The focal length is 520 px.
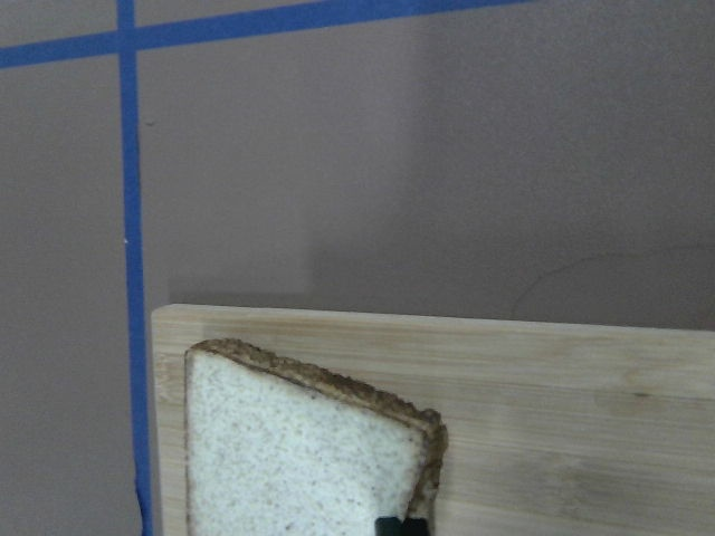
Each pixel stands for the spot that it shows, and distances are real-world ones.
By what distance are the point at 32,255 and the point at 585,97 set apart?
27.3 cm

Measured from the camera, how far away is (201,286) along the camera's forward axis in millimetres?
238

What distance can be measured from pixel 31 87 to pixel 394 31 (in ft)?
0.629

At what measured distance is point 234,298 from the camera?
23.3 centimetres

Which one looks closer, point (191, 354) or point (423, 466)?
point (423, 466)

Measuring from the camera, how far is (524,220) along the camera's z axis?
0.624 feet

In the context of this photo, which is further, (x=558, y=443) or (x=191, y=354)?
(x=191, y=354)

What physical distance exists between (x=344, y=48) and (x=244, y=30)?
0.047 meters

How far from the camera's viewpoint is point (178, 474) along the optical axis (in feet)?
0.755

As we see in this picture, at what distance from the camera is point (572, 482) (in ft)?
0.568

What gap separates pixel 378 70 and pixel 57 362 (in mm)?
221

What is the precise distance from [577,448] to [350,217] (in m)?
0.118

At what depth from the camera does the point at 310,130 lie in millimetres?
215

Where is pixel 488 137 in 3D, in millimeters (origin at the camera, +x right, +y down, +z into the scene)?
(48, -48, 192)

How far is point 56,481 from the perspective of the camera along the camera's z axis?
11.01 inches

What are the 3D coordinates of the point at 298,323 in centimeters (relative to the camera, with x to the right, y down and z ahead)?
(-2.4, 2.3, 20.6)

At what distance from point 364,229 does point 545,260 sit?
0.231 ft

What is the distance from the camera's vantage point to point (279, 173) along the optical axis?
0.725 ft

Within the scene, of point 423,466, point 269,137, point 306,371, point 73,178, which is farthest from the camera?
point 73,178

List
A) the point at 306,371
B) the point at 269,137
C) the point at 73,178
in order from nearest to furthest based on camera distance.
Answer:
the point at 306,371, the point at 269,137, the point at 73,178

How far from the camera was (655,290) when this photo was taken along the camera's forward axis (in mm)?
178

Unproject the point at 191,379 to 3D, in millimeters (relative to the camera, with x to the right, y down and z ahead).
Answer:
(-64, 43, 198)

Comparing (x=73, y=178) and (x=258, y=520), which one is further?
(x=73, y=178)
